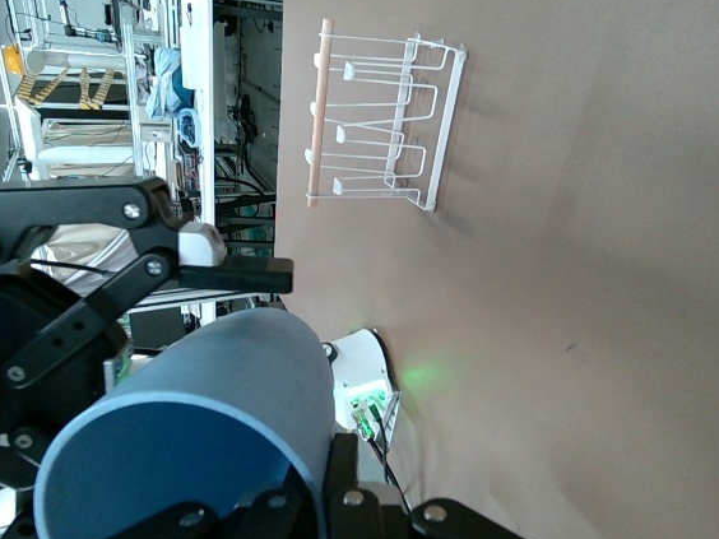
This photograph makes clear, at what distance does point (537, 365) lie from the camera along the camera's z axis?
1.937ft

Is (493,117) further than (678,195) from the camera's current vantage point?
Yes

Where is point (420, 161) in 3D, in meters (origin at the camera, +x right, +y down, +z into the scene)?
(0.093, -0.167, 0.766)

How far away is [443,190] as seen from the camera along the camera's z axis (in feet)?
2.381

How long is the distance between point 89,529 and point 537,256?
0.526 meters

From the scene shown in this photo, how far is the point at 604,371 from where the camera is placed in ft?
1.665

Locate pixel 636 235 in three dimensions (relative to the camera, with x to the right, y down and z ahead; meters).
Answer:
(0.262, -0.032, 0.463)

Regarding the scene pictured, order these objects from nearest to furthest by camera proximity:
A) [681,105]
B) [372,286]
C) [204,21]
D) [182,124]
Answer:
1. [681,105]
2. [372,286]
3. [204,21]
4. [182,124]

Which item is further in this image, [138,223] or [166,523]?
[138,223]

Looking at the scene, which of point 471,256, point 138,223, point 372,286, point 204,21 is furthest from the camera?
point 204,21

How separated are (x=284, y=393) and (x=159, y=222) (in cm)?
9.5

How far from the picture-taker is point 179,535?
102 millimetres

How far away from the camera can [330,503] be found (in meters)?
0.115

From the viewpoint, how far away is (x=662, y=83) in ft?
1.411

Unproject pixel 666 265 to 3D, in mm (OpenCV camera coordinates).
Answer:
(277, -3, 442)

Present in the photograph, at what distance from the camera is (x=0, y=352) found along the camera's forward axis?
0.187m

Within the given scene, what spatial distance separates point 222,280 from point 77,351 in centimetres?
6.1

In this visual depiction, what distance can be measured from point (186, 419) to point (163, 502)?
0.100 feet

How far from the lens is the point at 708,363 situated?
418mm

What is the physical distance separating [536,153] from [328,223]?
61.2 centimetres

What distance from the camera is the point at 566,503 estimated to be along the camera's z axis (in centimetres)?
56.6

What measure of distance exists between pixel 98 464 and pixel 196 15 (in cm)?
233.6

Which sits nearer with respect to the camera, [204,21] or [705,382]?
[705,382]
